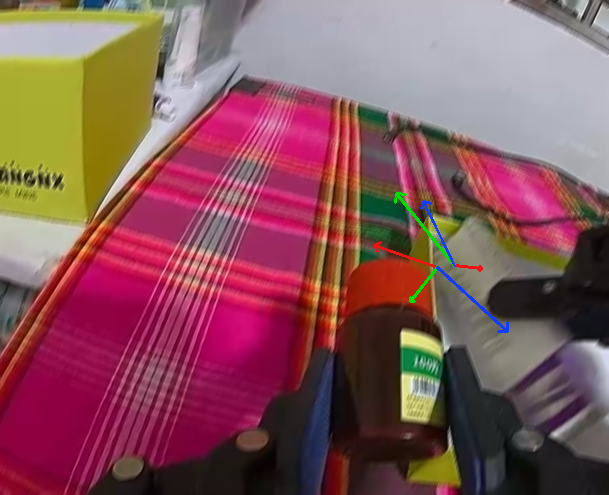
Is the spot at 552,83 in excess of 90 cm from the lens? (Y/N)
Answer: N.
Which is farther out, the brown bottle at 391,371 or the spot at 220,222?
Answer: spot at 220,222
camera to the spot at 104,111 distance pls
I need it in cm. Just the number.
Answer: 21.6
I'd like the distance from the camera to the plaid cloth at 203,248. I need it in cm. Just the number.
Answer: 23.0
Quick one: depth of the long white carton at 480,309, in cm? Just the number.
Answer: 18.2
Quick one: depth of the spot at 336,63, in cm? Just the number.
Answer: 59.6
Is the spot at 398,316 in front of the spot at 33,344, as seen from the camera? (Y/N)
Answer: Y.
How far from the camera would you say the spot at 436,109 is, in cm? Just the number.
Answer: 61.8
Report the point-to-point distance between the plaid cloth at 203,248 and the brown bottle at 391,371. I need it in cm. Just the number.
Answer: 15.5
